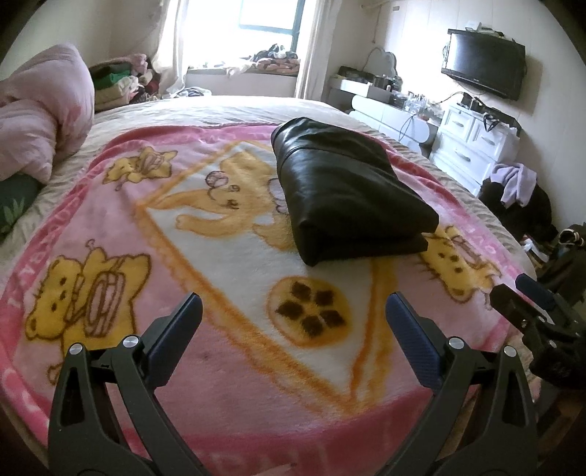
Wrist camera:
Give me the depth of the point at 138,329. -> approximately 0.167 m
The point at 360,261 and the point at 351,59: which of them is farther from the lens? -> the point at 351,59
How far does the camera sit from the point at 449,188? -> approximately 0.583 m
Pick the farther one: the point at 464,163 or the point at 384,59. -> the point at 384,59
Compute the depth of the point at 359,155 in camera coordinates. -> approximately 0.361 m
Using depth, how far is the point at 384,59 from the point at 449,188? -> approximately 2.435 m
